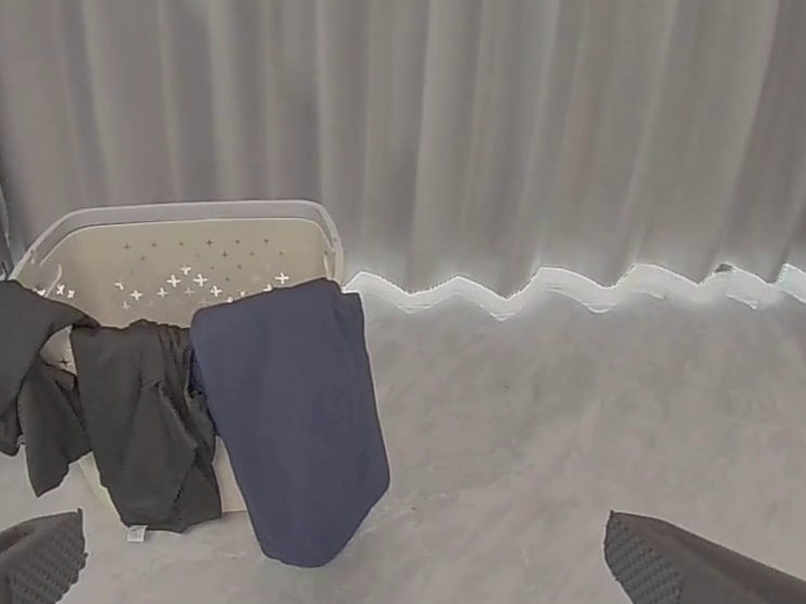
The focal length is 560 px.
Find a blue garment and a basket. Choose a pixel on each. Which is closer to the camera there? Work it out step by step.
Blue garment: pixel (282, 361), depth ≈ 54.8 cm
Basket: pixel (124, 264), depth ≈ 78.9 cm
Depths: 54.8 < 78.9
Closer to the camera: blue garment
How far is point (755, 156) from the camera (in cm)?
103.1
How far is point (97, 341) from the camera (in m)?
0.548
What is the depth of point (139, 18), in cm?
97.2
